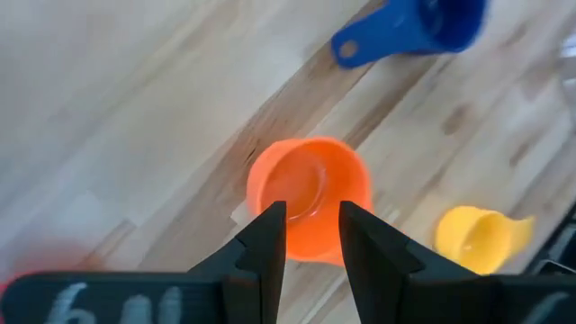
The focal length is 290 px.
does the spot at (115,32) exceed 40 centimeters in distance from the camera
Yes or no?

no

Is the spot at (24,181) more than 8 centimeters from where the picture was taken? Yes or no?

yes

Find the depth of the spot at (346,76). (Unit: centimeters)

25.0 centimeters

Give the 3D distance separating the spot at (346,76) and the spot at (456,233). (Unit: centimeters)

19.0 centimeters

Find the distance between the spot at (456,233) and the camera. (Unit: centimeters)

28.9 centimeters

